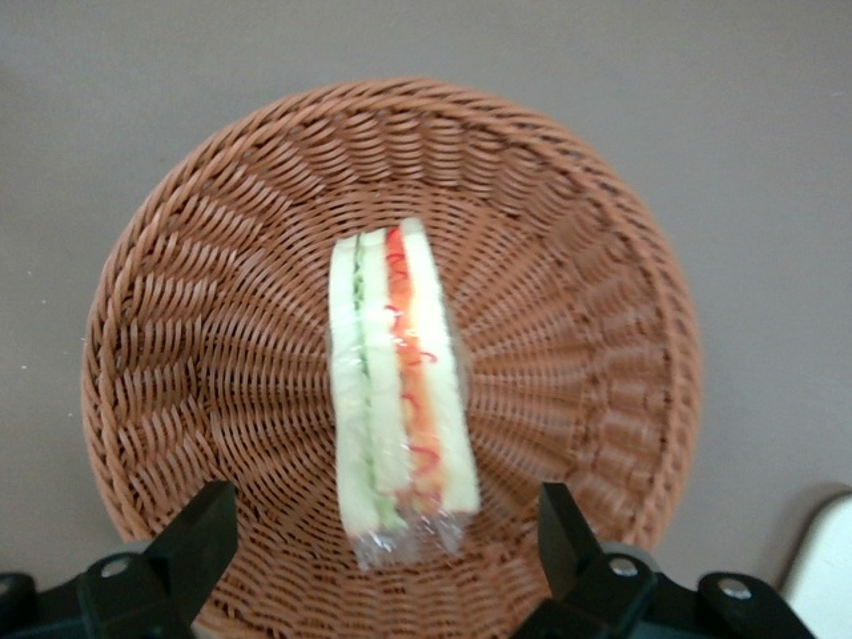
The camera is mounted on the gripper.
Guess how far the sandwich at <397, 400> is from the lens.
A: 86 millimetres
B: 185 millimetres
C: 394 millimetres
B
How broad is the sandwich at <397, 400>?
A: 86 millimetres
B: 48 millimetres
B
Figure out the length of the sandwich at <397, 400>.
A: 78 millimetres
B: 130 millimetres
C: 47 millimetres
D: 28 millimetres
B
